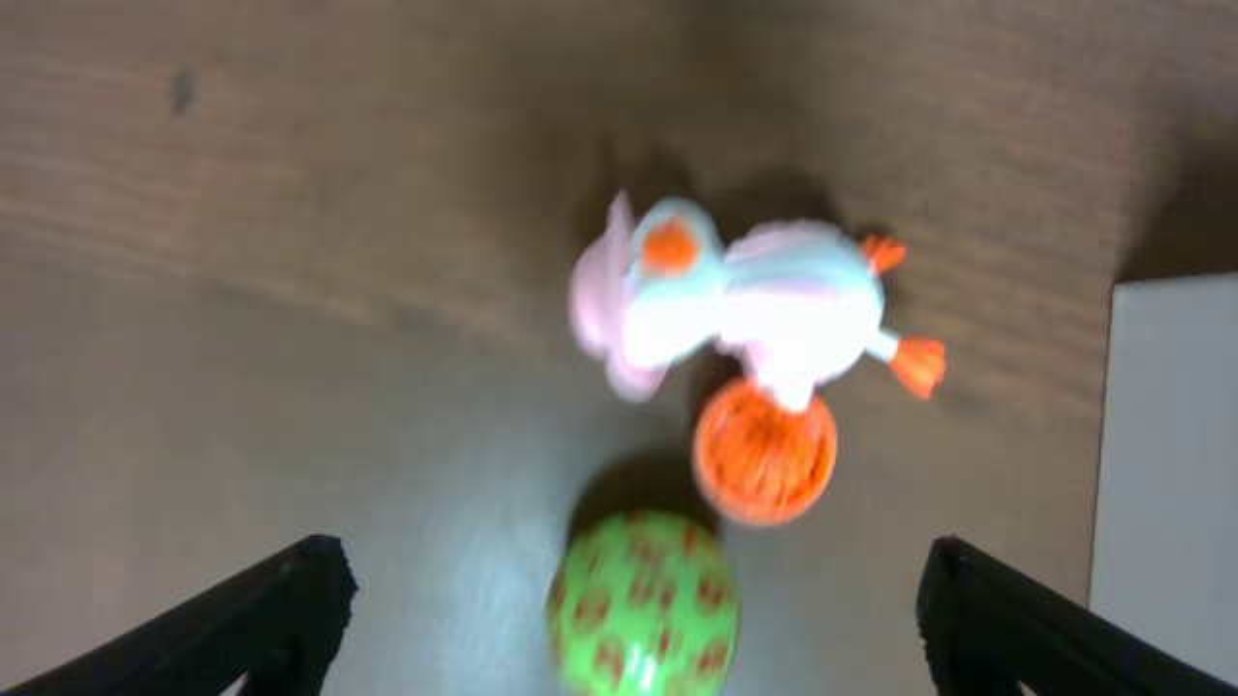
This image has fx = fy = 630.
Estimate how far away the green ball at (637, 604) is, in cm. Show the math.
Actual size ≈ 6.1 cm
Edge pixels: (548, 604), (737, 604)
Size in the image = 737 − 548 = 189 px
Distance = focal length × actual size / size in the image = 630 × 6.1 / 189 = 20.3 cm
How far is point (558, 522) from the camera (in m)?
0.248
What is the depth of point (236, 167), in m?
0.239
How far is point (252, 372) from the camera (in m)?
0.241
